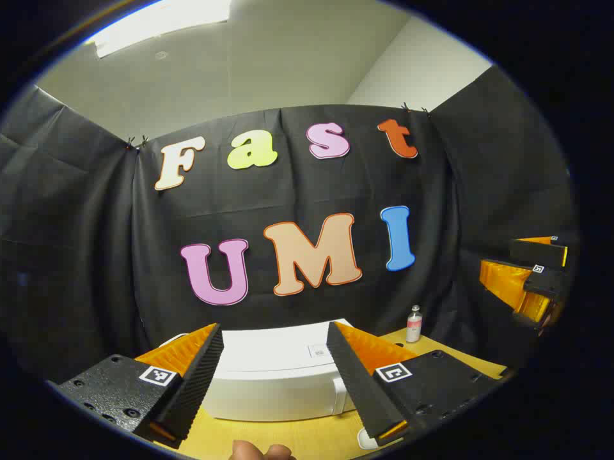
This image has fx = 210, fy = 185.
* **the white microwave oven near (273, 384) to point (353, 112) dist:** 125.6 cm
* **which nearer the white microwave oven near (273, 384) vs point (191, 200):** the white microwave oven near (273, 384)
* **point (364, 322) distance from viewpoint:** 76.4 cm
* **point (370, 358) to point (289, 150) dist:** 88.7 cm
* **point (370, 358) depth from viewpoint:** 8.8 cm
* **depth gap point (353, 112) vs point (252, 383):** 64.0 cm
* **camera range to point (289, 150):** 83.1 cm
